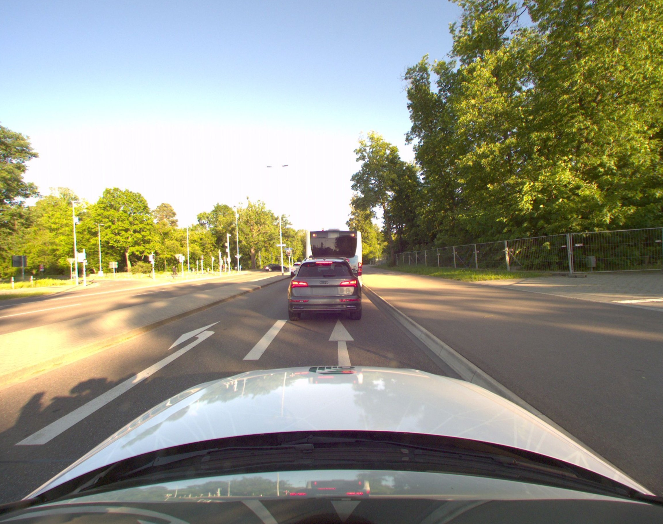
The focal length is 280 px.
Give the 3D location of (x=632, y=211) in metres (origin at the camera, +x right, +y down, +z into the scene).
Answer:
(13.77, -2.28, 13.00)

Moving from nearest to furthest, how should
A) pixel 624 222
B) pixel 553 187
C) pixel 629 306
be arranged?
pixel 629 306, pixel 624 222, pixel 553 187

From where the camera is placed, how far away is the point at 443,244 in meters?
28.4

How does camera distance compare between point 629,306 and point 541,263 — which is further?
point 541,263

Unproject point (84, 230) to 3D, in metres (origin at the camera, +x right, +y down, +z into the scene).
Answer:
(-59.47, -7.48, 66.66)

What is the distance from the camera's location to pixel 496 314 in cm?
634

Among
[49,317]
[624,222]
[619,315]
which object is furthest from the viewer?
[624,222]

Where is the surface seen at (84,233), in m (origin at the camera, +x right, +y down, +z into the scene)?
(-57.05, -6.39, 63.85)

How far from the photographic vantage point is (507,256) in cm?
1629

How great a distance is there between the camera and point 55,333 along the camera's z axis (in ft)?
19.1

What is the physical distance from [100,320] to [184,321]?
204 cm

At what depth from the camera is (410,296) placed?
396 inches

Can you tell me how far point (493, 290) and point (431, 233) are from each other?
26.9m

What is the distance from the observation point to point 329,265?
696 centimetres

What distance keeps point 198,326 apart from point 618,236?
58.9ft

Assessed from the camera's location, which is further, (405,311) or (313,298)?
(405,311)

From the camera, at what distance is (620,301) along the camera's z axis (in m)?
6.89

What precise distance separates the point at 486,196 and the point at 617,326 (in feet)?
56.0

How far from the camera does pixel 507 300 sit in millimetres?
7984

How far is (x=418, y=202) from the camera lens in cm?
3540

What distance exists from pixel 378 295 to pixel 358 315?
3.66 meters

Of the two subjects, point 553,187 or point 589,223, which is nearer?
point 589,223

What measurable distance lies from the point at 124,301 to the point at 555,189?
2302 cm
